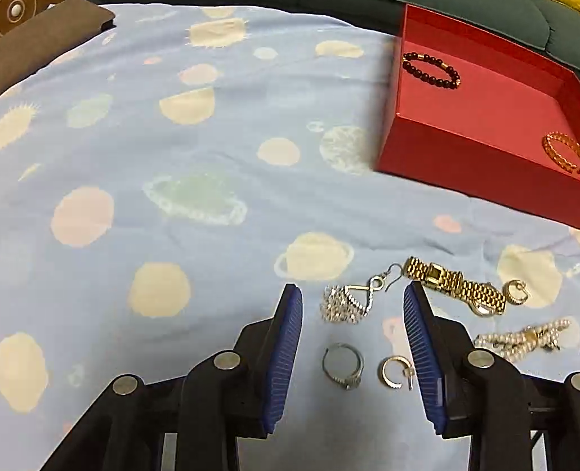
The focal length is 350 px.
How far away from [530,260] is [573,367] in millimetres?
82

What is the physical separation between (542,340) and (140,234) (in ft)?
0.824

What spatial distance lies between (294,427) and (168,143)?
198mm

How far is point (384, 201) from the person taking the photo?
222mm

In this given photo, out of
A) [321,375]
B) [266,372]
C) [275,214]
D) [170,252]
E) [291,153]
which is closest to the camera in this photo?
[266,372]

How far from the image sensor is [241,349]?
3.62 inches

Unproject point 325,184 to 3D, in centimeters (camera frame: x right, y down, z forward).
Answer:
(2.3, -3.4, 22.8)

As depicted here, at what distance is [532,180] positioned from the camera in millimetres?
196

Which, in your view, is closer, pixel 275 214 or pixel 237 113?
pixel 275 214

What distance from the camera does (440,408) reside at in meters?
0.067

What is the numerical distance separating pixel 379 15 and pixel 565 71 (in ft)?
1.894

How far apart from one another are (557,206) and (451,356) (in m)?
0.211

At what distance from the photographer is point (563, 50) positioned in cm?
64.3

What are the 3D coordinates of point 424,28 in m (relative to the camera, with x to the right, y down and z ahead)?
(0.149, -0.243, 0.334)

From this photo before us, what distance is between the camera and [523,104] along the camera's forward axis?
31.4cm

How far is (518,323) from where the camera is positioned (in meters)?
0.176

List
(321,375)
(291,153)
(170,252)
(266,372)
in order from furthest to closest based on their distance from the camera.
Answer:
(291,153)
(170,252)
(321,375)
(266,372)

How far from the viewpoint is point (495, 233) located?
210mm

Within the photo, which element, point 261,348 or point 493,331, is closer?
point 261,348

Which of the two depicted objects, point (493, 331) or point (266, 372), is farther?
point (493, 331)

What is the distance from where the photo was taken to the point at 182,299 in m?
0.178

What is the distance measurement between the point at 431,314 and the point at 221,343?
0.108 m

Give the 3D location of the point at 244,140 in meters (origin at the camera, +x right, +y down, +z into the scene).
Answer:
(-0.034, -0.067, 0.244)
